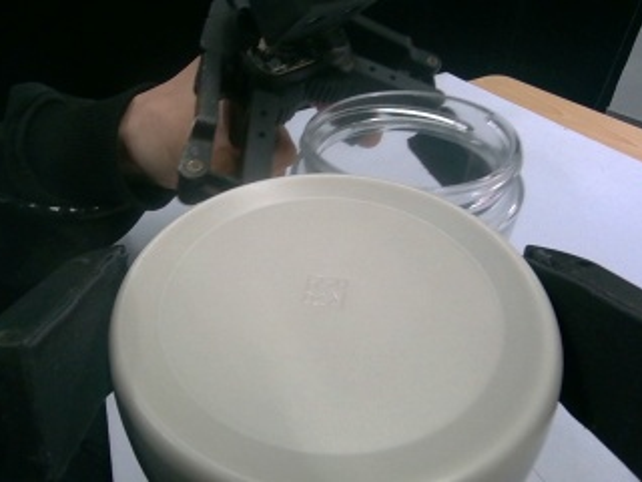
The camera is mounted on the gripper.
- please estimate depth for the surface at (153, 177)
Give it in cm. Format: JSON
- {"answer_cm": 25.5}
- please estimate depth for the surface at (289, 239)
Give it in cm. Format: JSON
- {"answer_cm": 8.8}
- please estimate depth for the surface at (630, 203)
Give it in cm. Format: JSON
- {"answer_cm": 39.2}
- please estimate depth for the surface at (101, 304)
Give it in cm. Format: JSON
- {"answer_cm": 7.6}
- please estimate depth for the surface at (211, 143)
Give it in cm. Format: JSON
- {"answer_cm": 14.8}
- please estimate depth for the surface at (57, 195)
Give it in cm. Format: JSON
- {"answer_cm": 25.2}
